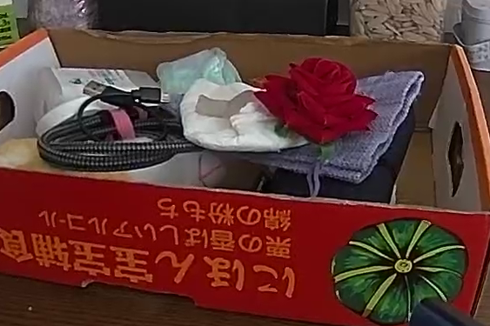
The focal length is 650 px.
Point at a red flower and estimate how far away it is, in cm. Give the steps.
Position in the image: (318, 100)
Edges: (275, 116), (356, 87)
Span in the image = √((356 - 275)² + (116 - 87)²) = 86 px
Actual span ≈ 4.6 cm
Depth = focal length × actual span / span in the image = 650 × 4.6 / 86 = 34.8 cm
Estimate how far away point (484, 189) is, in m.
0.267
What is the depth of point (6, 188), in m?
0.304
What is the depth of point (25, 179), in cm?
29.7
